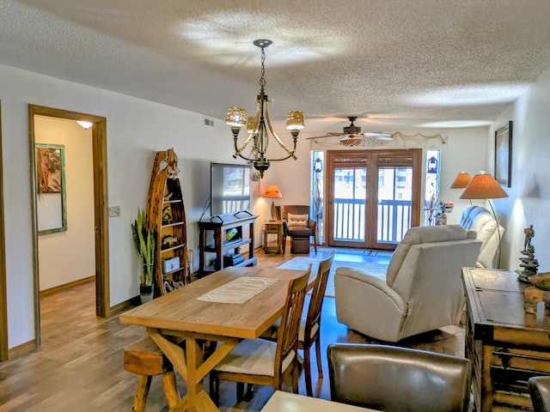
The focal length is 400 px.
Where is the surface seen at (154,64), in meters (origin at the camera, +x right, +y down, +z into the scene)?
(-0.97, -1.13, 3.18)

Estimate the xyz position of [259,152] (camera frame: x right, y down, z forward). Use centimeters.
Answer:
(-12, -42, 312)

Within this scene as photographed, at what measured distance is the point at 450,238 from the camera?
349 centimetres

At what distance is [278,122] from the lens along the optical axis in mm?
6641

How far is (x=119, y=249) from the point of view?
444 centimetres

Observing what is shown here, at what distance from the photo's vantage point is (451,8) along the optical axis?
2080 millimetres

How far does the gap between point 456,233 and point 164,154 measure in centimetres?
330

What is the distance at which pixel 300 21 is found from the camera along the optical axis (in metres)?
2.28

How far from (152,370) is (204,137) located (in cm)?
426

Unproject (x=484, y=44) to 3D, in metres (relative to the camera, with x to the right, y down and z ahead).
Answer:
(1.42, -1.10, 2.69)

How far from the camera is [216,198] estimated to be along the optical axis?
5910 millimetres

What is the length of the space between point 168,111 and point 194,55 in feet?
7.84

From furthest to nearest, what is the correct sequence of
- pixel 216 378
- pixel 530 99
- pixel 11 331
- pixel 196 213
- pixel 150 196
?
pixel 196 213, pixel 150 196, pixel 530 99, pixel 11 331, pixel 216 378

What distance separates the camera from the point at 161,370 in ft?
7.46

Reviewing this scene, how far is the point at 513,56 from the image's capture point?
9.77ft

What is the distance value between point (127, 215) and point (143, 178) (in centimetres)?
50

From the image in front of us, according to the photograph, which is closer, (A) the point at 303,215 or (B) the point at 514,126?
(B) the point at 514,126

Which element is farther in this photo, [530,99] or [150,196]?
[150,196]

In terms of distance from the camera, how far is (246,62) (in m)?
3.09

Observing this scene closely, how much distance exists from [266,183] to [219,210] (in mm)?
2558

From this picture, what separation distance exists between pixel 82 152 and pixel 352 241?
5.36 meters

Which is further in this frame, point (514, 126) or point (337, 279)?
point (514, 126)

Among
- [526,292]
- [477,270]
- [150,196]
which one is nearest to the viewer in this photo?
[526,292]
